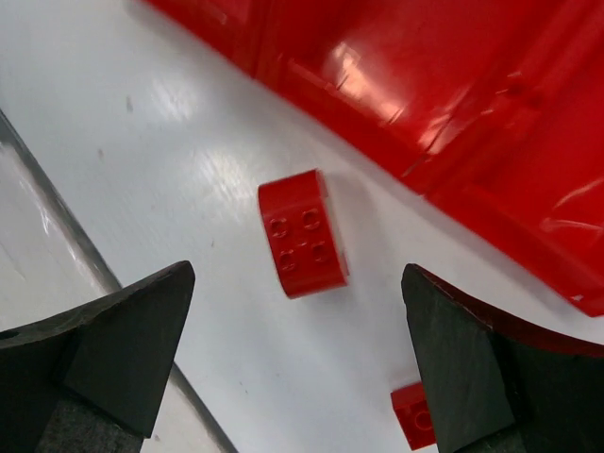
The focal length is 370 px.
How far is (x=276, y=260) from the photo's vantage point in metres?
0.18

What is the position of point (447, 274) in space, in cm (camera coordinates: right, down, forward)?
(9.2, 3.3, 24.7)

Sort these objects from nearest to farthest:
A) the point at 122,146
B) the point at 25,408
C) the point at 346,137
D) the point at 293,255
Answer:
the point at 25,408 < the point at 293,255 < the point at 346,137 < the point at 122,146

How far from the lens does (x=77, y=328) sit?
0.264 ft

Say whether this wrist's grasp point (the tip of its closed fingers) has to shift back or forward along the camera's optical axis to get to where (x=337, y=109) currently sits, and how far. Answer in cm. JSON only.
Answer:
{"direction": "forward", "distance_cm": 5.8}

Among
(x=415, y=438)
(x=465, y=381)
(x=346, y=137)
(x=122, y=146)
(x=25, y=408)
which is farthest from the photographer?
(x=122, y=146)

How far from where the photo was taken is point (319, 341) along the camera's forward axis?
0.854 feet

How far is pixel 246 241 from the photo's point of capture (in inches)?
10.22

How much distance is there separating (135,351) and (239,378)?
0.18m

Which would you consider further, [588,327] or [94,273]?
[94,273]

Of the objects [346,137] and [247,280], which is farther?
[247,280]

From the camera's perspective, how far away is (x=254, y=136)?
253 mm

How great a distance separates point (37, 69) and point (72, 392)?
0.933ft

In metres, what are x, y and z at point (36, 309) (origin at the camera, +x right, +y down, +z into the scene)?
(-0.211, 0.065, 0.283)

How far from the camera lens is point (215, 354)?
0.27 m

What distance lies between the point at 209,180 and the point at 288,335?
12.2 centimetres

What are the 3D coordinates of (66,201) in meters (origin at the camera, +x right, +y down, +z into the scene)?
(-0.181, -0.017, 0.274)

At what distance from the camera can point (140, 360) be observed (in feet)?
0.34

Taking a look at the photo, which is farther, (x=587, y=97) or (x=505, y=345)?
(x=587, y=97)

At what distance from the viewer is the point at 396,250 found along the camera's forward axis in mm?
249

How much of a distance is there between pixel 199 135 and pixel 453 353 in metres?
0.22

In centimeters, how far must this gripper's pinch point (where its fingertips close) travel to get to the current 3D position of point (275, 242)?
3.7

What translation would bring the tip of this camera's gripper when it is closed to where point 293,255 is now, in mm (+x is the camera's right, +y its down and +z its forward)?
(-2, -4, 32)

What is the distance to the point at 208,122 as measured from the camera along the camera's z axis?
0.26 meters

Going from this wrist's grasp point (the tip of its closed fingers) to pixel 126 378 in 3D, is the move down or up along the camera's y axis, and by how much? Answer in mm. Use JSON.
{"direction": "down", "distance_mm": 22}

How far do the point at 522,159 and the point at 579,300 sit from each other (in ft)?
0.29

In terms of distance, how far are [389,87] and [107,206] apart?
21.5 cm
